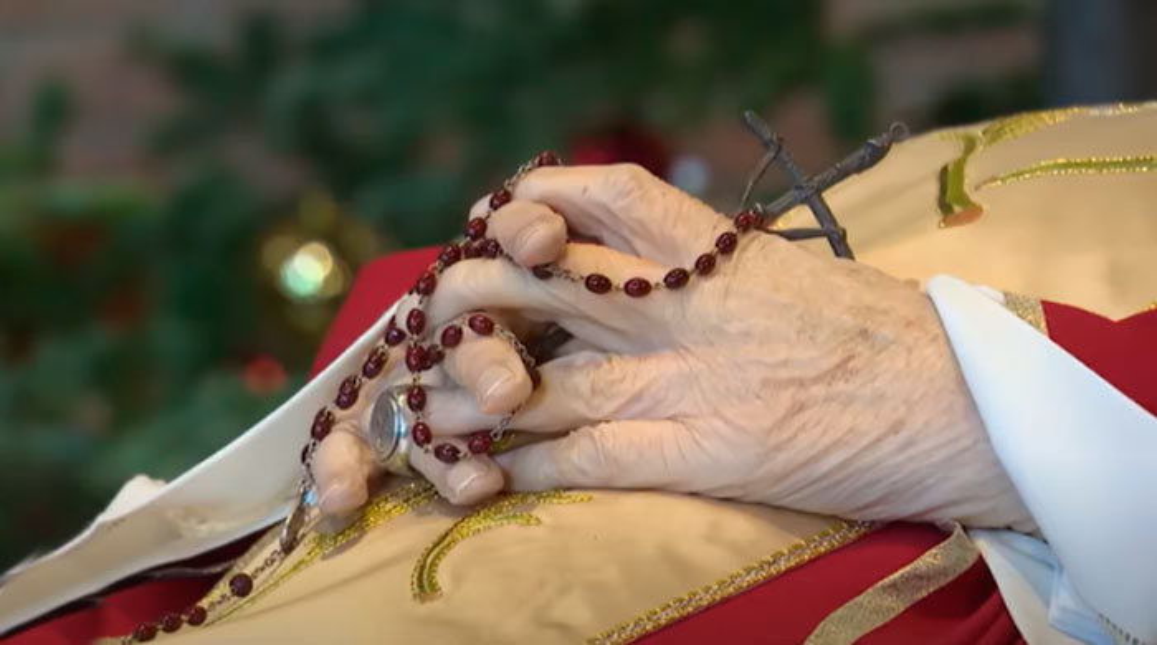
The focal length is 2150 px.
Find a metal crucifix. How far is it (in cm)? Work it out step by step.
Pixel: (812, 184)
Edge pixels: (741, 202), (906, 134)
Apparent size = sqrt((906 - 741)^2 + (202 - 134)^2) = 178 px
Physical size: about 5.5 cm
Distance from the camera = focal length * physical size / apparent size = 2150 * 5.5 / 178 = 66.4 cm
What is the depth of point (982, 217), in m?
0.71
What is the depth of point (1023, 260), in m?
0.69
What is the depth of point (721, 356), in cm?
63.1
